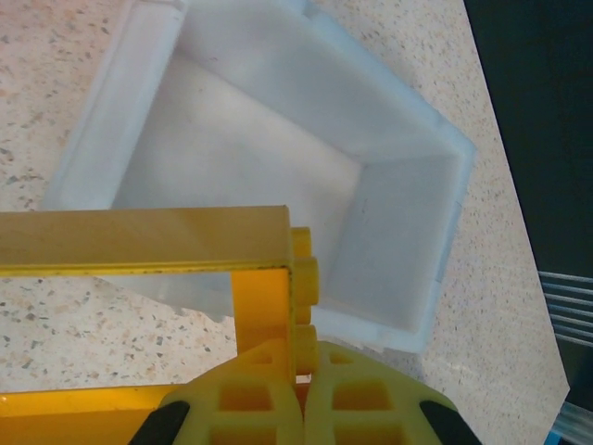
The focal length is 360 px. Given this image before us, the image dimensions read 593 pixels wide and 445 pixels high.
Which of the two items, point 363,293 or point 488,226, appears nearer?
point 363,293

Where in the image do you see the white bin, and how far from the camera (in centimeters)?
(278, 176), 22.4 centimeters

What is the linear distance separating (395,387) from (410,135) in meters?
0.16

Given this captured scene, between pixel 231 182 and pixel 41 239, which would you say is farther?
pixel 231 182

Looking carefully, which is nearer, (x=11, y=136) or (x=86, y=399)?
(x=86, y=399)

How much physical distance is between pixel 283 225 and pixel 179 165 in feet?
0.41

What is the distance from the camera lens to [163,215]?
0.09 meters

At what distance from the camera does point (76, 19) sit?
0.16 m

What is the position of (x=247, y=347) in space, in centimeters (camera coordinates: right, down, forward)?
(-1.3, 3.2, 9.6)

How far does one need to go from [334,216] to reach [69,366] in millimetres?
172

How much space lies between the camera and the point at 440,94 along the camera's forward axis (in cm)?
30.8

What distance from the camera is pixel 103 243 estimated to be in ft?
0.25

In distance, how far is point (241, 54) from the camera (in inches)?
6.80

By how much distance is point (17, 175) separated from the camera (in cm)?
15.2

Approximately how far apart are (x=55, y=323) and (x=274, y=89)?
15.6 cm

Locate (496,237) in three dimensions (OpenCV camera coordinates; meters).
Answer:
(0.207, 0.012, 0.377)

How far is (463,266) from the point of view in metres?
0.35

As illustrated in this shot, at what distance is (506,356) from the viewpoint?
0.41 metres
